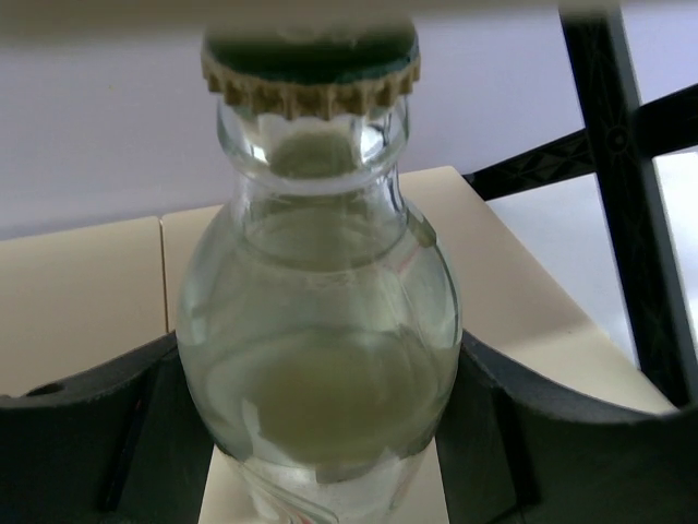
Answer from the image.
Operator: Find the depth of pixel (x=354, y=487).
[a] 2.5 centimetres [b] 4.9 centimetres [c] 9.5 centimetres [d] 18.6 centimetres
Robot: [c]
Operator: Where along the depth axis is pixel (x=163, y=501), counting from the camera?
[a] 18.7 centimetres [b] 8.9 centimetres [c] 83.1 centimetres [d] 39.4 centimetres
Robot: [b]
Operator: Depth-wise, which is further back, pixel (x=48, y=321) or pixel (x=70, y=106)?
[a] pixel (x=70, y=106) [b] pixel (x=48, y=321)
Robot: [a]
